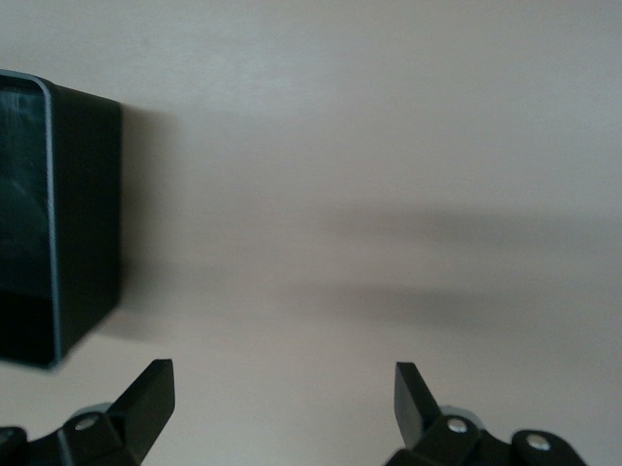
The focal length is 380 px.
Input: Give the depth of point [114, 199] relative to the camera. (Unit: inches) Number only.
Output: 14.4
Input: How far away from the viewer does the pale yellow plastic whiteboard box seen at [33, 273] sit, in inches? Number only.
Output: Not in this picture.
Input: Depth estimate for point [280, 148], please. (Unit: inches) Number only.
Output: 13.8
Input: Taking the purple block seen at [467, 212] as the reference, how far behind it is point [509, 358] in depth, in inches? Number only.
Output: Not visible.
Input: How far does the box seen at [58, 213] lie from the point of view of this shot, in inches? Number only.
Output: 11.2
